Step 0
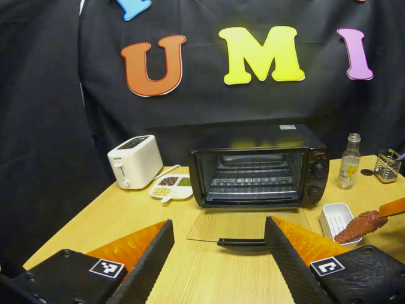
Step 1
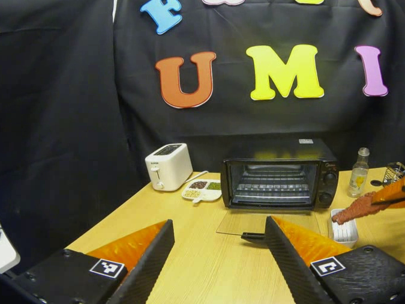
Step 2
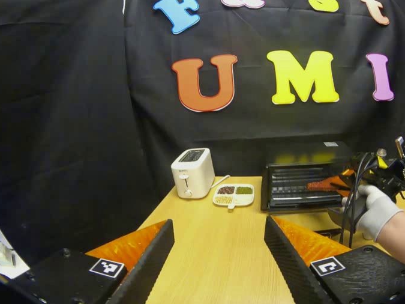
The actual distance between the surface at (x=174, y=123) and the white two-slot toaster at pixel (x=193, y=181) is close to 372 millimeters.
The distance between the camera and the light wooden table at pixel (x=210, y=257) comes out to 437 millimeters.
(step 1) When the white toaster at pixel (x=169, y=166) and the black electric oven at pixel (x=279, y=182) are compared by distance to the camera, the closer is the black electric oven.
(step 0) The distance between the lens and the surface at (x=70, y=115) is 730 millimeters.
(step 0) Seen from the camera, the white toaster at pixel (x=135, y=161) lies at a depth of 629 millimeters.
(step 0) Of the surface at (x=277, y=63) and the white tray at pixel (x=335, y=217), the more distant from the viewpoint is the surface at (x=277, y=63).
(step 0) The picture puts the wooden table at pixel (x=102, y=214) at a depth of 526 millimeters.
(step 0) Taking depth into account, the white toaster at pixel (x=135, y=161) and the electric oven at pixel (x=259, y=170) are 410 millimeters apart.
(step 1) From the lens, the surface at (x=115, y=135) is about 934 millimeters away.
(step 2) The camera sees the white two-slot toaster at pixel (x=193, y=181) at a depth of 706 millimeters.
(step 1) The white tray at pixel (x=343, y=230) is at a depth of 364 millimeters.
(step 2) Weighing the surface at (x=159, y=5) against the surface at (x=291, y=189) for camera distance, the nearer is the surface at (x=291, y=189).
